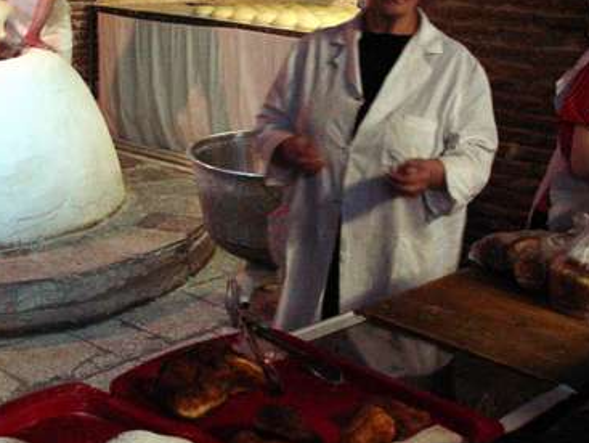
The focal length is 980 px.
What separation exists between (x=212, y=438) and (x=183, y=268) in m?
4.01

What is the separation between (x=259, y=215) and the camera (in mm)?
5259

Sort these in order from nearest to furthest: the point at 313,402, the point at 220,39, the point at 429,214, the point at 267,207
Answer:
1. the point at 313,402
2. the point at 429,214
3. the point at 267,207
4. the point at 220,39

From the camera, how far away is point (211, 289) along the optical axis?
5662 mm

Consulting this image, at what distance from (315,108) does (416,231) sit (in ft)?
1.66

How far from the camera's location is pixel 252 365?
6.31ft

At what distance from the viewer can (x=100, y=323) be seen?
5.09m

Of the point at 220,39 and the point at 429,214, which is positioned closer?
the point at 429,214

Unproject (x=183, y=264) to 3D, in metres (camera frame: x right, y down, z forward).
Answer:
(-0.64, 0.25, 5.65)

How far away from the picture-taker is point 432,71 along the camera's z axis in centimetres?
307

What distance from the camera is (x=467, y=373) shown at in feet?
7.10

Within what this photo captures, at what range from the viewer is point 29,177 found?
516 cm

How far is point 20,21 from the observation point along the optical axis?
24.7ft

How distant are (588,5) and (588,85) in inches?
94.0

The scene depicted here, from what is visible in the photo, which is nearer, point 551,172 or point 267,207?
point 551,172

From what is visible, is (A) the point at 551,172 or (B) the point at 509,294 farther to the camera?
(A) the point at 551,172

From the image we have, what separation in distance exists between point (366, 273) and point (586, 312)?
0.87 m

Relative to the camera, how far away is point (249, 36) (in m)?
8.04

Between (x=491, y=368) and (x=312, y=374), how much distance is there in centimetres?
44

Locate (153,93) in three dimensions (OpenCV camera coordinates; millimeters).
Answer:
(-1304, -1179, 8977)

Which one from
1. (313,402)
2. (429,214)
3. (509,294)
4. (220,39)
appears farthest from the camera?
(220,39)

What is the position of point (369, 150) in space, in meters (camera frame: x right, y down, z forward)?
(0.23, -0.22, 3.06)

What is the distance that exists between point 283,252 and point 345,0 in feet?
23.8
